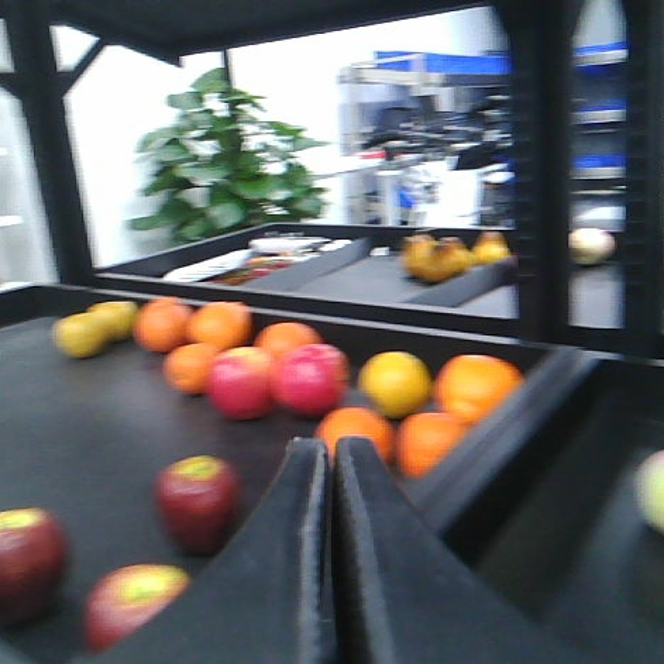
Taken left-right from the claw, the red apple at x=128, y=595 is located 0.126 m to the left.
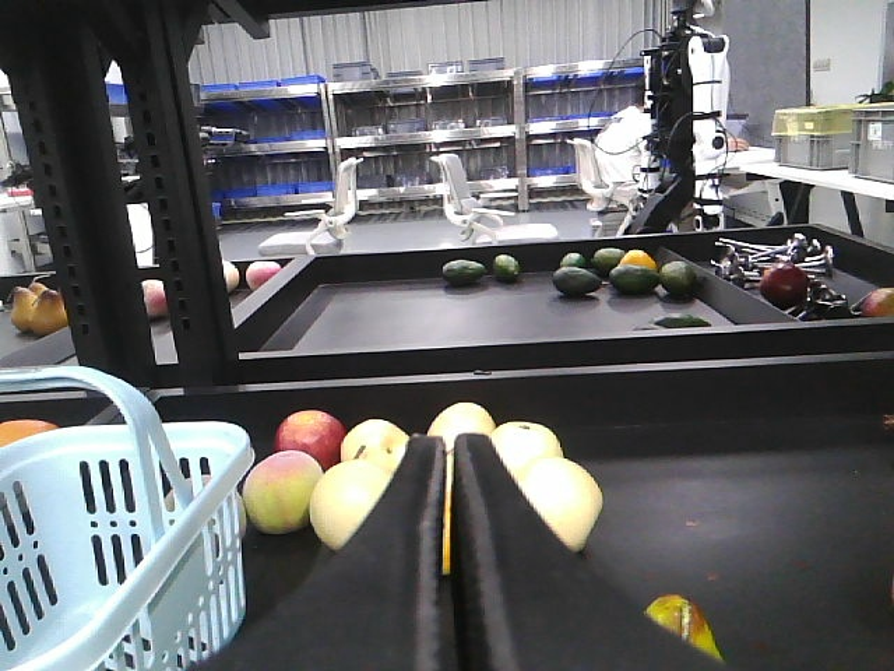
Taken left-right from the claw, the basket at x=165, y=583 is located 0.160 m to the left.
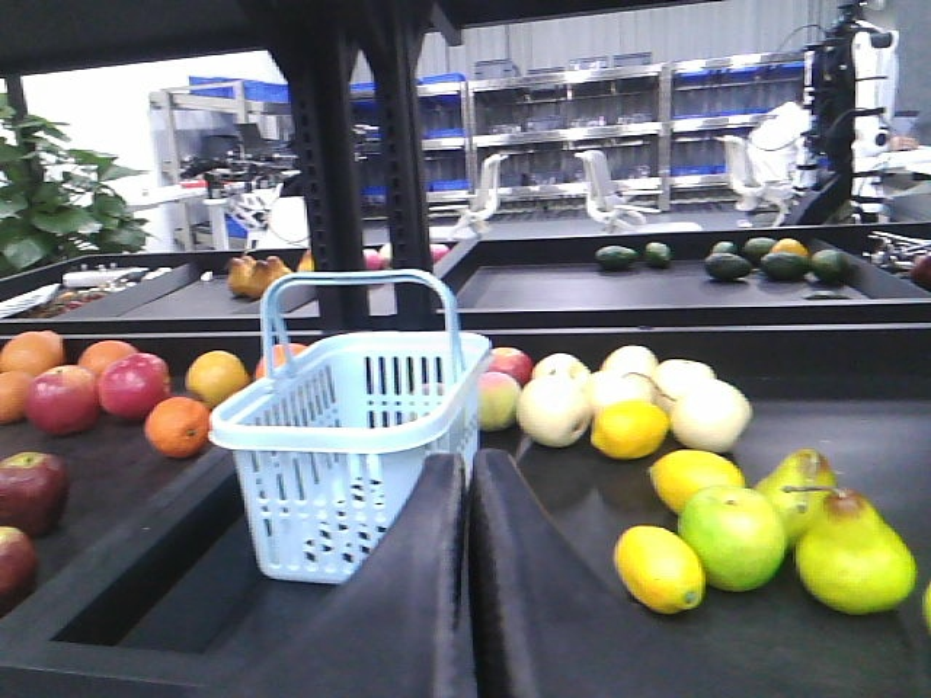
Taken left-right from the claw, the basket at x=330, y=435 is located 0.096 m to the left.
